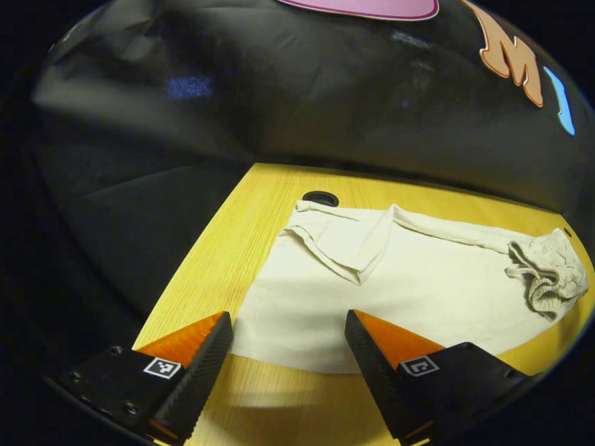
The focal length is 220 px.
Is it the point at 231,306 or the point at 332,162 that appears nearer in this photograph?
the point at 231,306

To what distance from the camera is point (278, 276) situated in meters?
0.198

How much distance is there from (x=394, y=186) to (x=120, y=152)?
506 millimetres

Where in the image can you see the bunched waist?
[547,271]

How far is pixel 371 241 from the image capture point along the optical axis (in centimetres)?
23.5

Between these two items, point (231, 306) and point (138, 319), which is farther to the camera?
point (138, 319)

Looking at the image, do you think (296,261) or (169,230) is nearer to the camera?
(296,261)

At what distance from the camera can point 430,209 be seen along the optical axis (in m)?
0.313

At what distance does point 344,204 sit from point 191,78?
35.4cm

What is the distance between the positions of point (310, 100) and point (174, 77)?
24.1 cm

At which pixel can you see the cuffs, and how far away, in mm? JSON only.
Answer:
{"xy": [341, 240], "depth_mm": 235}

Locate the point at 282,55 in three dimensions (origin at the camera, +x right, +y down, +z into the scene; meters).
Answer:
(-0.019, -0.284, 0.237)

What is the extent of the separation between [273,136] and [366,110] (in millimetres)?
165

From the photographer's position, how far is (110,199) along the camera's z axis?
307mm

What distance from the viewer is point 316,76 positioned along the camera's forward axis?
0.864 feet

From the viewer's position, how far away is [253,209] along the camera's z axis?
0.297 metres

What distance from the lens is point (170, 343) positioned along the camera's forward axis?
0.087m

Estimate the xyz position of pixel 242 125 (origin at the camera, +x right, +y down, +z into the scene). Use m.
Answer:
(-0.095, -0.192, 0.339)

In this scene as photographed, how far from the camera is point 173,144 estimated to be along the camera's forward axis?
32.9 cm
